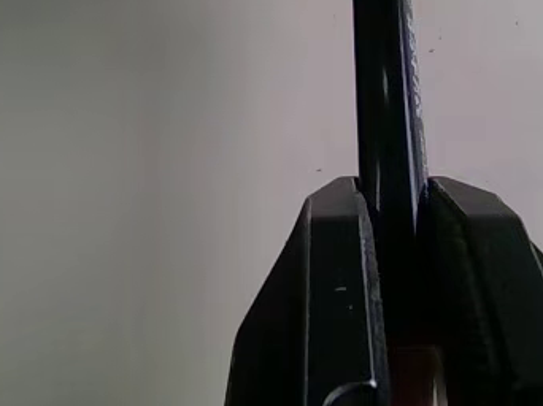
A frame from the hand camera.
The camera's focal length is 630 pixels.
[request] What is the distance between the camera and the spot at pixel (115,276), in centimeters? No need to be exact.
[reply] Depth: 15 centimeters.
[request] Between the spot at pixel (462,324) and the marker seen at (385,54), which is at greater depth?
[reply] Probably the marker seen at (385,54).
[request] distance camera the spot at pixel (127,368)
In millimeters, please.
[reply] The depth is 143 millimeters.
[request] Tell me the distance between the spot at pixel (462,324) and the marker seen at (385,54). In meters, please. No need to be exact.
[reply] 0.04 meters or so.
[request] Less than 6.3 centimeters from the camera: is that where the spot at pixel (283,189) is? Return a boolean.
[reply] false
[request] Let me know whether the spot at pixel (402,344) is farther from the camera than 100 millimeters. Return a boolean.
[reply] false
